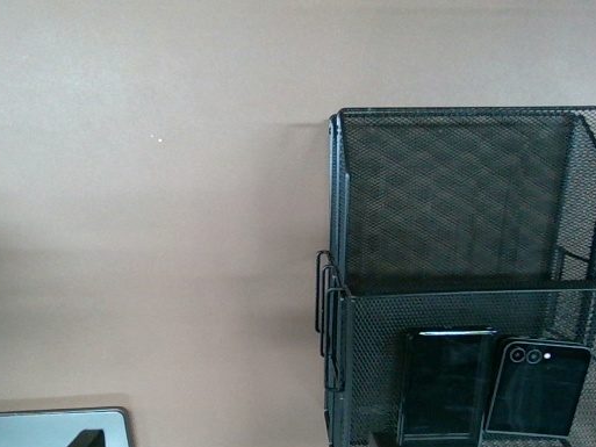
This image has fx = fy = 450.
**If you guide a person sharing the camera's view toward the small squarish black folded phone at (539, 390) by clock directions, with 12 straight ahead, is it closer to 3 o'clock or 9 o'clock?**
3 o'clock

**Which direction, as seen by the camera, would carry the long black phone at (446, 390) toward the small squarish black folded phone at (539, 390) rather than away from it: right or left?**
right

